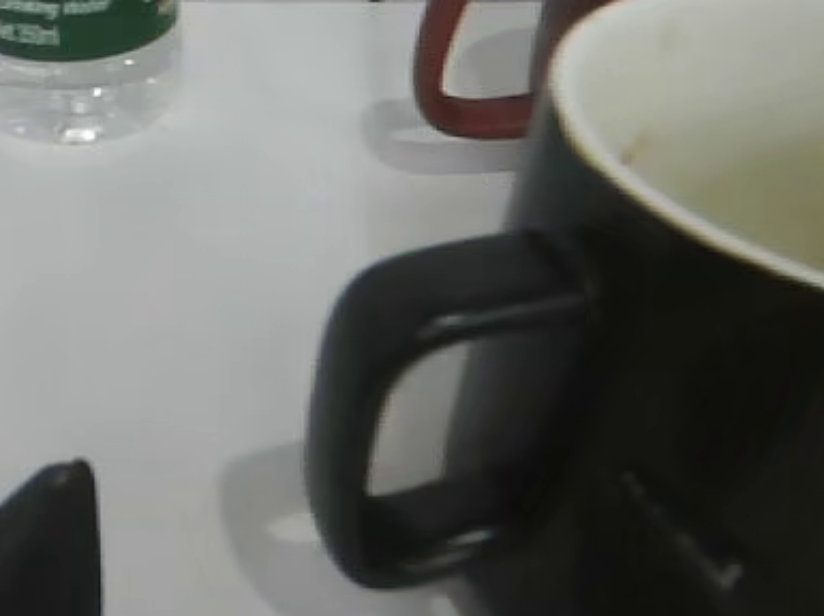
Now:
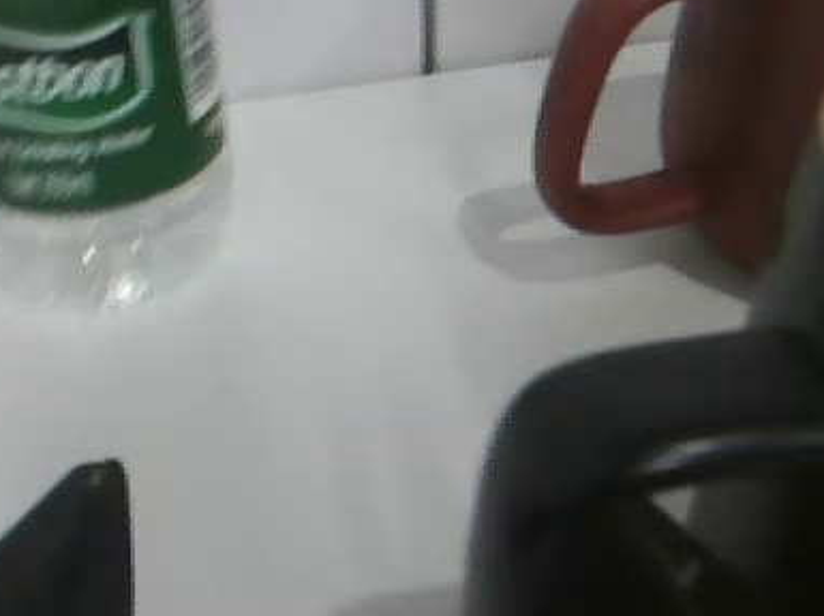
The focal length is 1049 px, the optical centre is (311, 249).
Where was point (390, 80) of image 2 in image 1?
[340, 2]
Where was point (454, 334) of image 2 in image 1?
[329, 199]
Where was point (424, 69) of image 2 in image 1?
out of view
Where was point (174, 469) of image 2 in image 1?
[88, 261]
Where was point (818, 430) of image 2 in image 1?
moved
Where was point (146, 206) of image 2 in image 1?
[101, 64]
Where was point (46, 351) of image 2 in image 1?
[7, 169]
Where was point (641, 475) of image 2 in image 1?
moved
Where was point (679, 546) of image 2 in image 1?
on the gripper
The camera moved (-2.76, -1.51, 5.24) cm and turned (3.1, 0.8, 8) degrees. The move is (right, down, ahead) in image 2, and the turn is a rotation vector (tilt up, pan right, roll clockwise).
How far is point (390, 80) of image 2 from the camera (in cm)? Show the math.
Match in image 1: (340, 2)
Lens distortion: small
Corrected for the turn = (340, 2) rotated by (-3.1, -0.8, -8) degrees = (295, 60)
Parallax in x = 295 − 390 = -95 px
Pixels from centre = 295 − 311 = -16 px
Depth = (focal length × move right − pixels from centre × move ahead) ÷ parallax = (1049 × (-2.76) − (-16) × 5.24) ÷ (-95) = (-2895.24 − (-83.84)) ÷ (-95) = -2811.4 ÷ (-95) = 29.6 cm
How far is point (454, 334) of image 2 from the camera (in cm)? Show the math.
Match in image 1: (329, 199)
Lens distortion: small
Corrected for the turn = (329, 199) rotated by (-3.1, -0.8, -8) degrees = (311, 255)
Parallax in x = 311 − 454 = -143 px
Pixels from centre = 311 − 311 = 0 px
Depth = (focal length × move right − pixels from centre × move ahead) ÷ parallax = (1049 × (-2.76) − 0 × 5.24) ÷ (-143) = (-2895.24 − 0) ÷ (-143) = -2895.24 ÷ (-143) = 20.2 cm
